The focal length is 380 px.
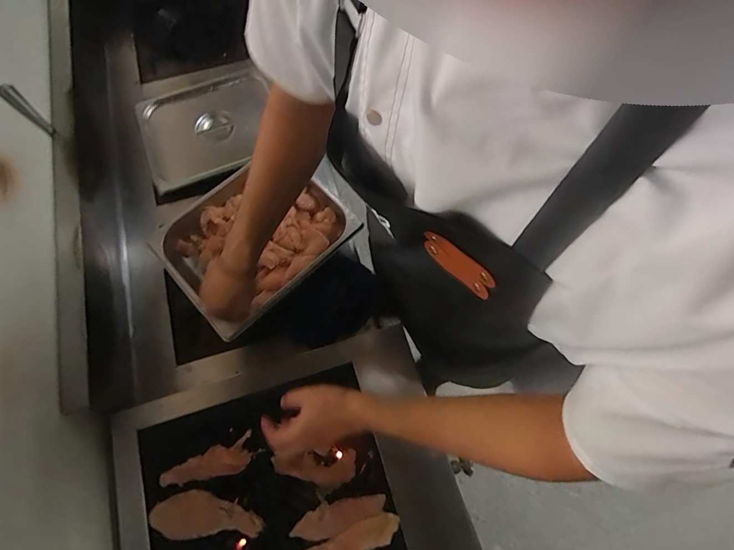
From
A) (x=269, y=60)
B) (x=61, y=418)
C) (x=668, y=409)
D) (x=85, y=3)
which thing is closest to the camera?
(x=668, y=409)

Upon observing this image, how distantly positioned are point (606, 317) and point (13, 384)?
69.6cm

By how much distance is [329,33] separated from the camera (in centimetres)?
27.2

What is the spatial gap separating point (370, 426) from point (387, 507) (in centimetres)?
20.6

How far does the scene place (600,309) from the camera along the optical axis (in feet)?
0.716

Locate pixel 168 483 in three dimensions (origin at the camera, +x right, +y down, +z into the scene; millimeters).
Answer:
(-310, 325, 597)

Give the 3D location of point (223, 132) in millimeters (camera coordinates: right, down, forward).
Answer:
(-323, -322, 865)

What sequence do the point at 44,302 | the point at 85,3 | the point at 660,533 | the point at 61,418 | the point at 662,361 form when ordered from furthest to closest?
the point at 660,533 → the point at 85,3 → the point at 44,302 → the point at 61,418 → the point at 662,361

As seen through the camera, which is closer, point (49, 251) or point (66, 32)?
point (49, 251)

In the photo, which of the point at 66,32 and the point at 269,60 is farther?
the point at 66,32

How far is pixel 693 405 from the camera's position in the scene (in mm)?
212

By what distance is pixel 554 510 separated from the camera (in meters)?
1.364

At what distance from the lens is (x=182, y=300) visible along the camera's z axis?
737 millimetres

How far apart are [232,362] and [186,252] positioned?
24.2 cm

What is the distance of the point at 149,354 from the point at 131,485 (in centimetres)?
27.8

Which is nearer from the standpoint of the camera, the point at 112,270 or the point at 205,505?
the point at 205,505

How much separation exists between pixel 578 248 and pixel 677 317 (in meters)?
0.054

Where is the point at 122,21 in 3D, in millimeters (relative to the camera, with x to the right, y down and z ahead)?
(-605, -627, 947)

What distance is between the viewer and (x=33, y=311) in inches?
24.10

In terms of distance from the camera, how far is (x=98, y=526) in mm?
558

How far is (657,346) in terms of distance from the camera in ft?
0.657

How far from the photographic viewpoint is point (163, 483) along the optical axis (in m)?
0.596

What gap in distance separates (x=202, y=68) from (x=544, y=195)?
1.012 meters
